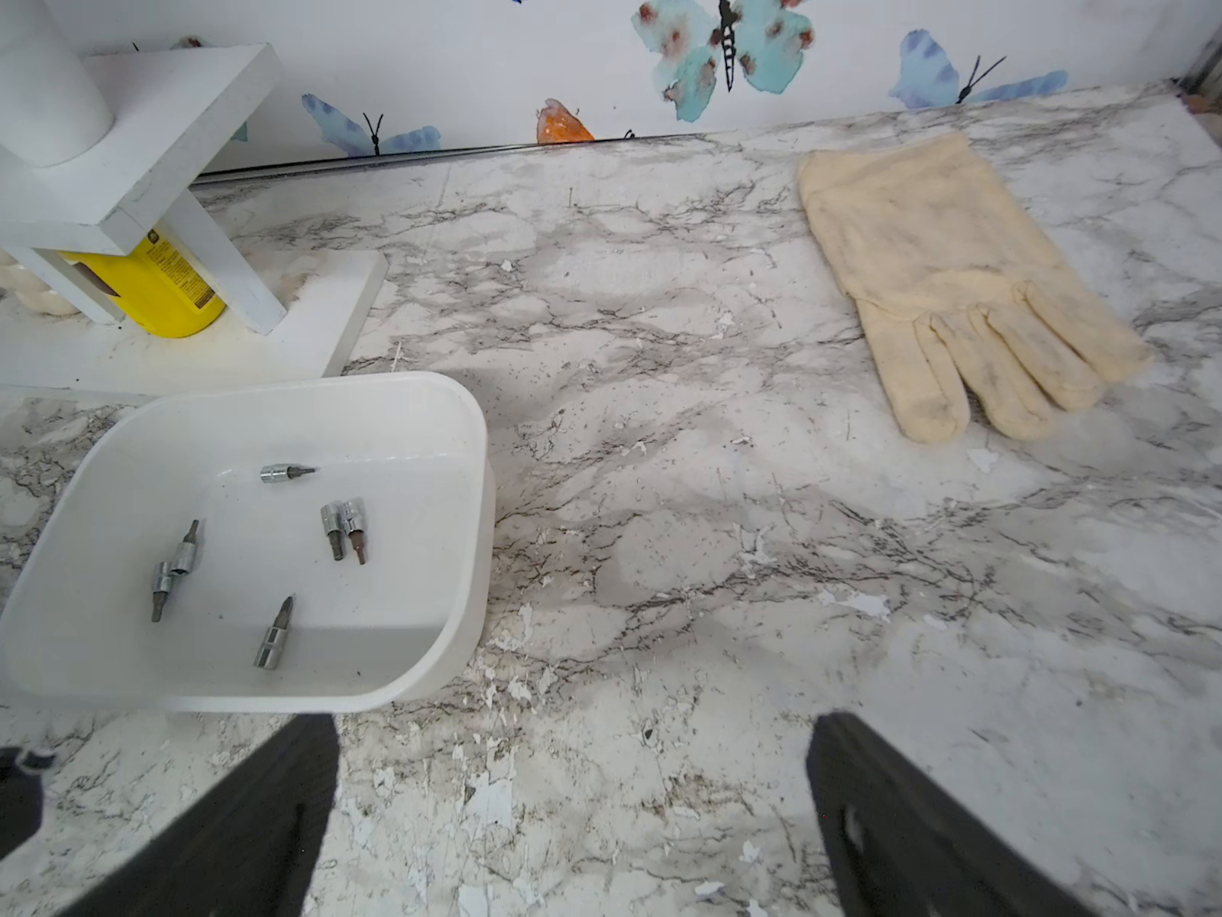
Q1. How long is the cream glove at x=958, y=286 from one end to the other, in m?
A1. Approximately 0.241 metres.

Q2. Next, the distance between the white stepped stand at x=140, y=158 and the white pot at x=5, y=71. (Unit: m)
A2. Approximately 0.054 metres.

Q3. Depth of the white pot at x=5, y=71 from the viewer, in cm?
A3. Approximately 22.9 centimetres.

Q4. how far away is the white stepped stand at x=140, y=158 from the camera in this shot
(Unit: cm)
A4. Approximately 25.1 centimetres.

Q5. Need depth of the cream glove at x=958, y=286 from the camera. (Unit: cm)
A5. Approximately 32.1 centimetres.

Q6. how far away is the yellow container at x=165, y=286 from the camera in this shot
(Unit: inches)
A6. Approximately 14.4 inches.

